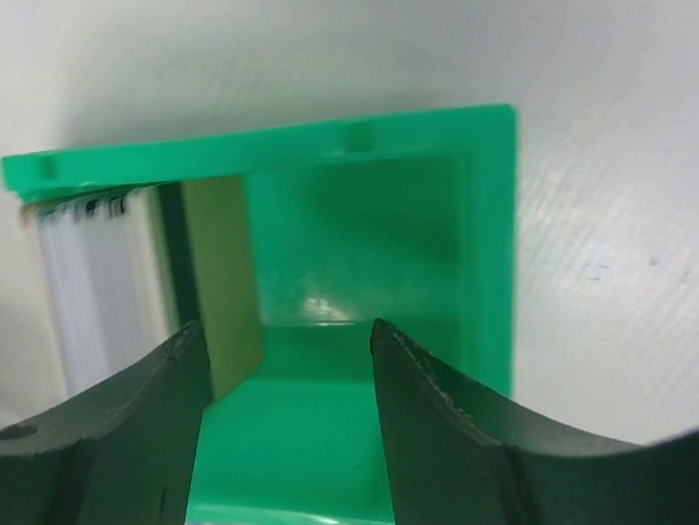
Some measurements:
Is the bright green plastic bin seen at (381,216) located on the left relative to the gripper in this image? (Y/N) N.
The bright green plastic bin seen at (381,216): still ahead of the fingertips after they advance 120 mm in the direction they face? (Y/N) N.
